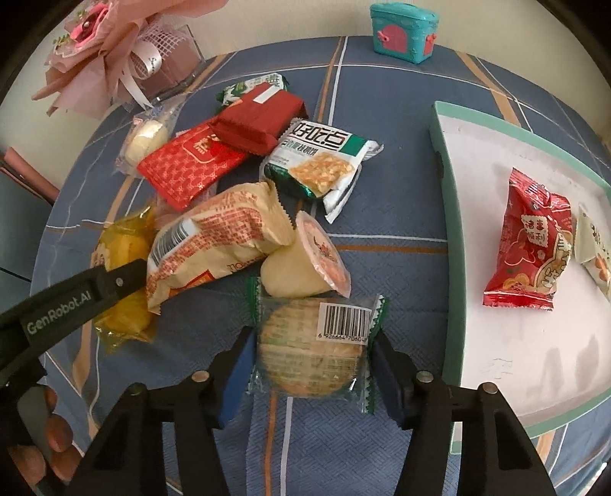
Please tell me the depth of the point at 141,176 as seen from the camera.
=> approx. 19.3 centimeters
Can you tell me which is farther away, the point at 237,211 or the point at 210,174?
=> the point at 210,174
Is the point at 282,430 set back farther from the camera than the point at 232,161? Write 1 for yes and 0 for no.
=> 0
What's the as-the-crow-flies distance from the point at 237,211 to the point at 282,430?
=> approx. 12.3 centimeters
what depth is the point at 152,380 at
=> approx. 13.1 centimeters
